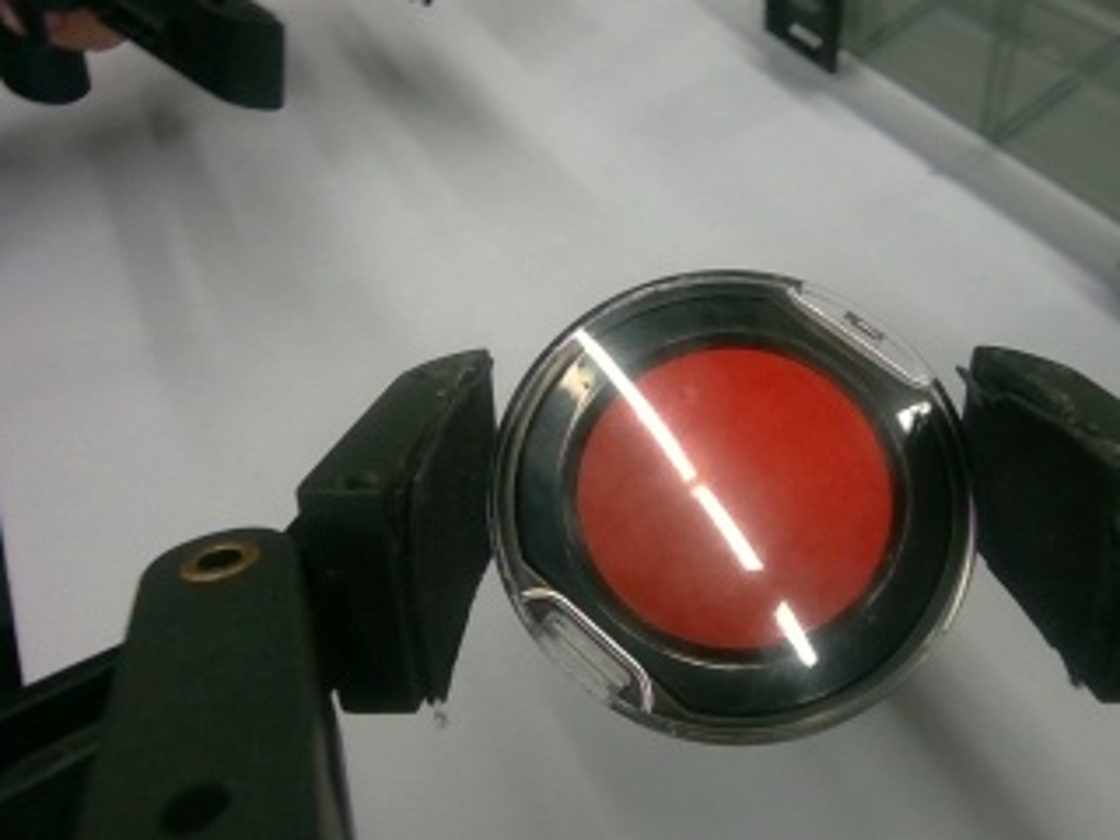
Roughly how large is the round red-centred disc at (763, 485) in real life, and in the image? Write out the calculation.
Physical size ≈ 3.5 cm
Edge pixels: (588, 552), (876, 443)
Size in the image = √((876 − 588)² + (552 − 443)²) = 308 px
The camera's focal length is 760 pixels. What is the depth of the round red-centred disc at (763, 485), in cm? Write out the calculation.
Distance from the camera = focal length × physical size / size in the image = 760 × 3.5 / 308 = 8.6 cm
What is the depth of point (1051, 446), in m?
0.076
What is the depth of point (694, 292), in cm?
9.4
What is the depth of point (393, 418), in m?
0.078
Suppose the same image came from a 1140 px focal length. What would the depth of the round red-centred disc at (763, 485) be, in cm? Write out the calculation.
Distance from the camera = focal length × physical size / size in the image = 1140 × 3.5 / 308 = 13.0 cm
